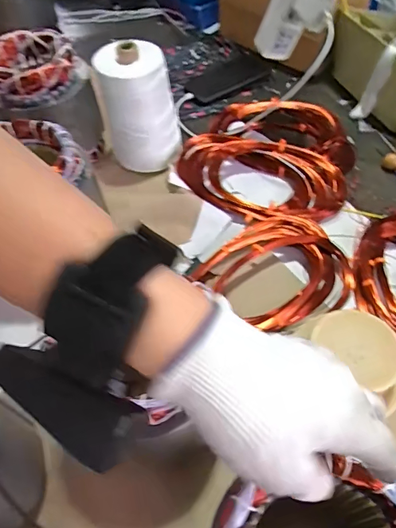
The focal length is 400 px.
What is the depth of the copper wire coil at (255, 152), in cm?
66.4
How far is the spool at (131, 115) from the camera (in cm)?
62.6
